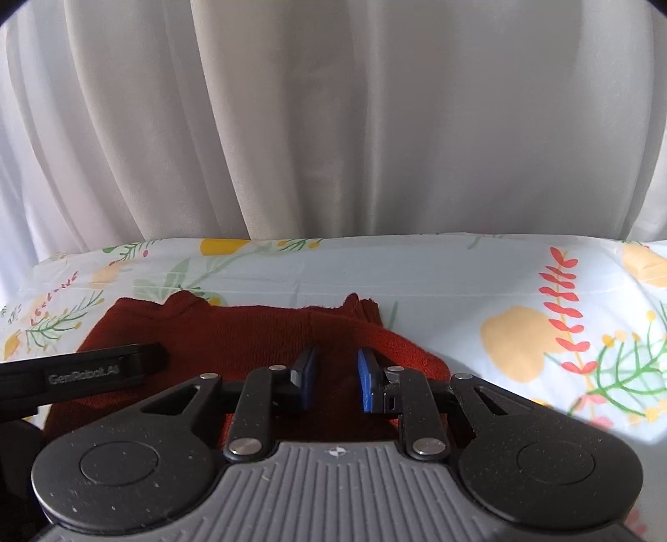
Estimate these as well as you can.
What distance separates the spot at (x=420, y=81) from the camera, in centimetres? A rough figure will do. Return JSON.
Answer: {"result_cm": 23}
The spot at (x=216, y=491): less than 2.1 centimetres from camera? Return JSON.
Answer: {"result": false}
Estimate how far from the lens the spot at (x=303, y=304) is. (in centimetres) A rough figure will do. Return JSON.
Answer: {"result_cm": 23}
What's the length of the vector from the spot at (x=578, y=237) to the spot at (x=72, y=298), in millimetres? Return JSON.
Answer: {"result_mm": 587}
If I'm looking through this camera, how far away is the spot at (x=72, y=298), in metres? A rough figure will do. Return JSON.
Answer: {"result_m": 0.30}
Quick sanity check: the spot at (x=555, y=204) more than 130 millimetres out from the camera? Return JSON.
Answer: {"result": true}
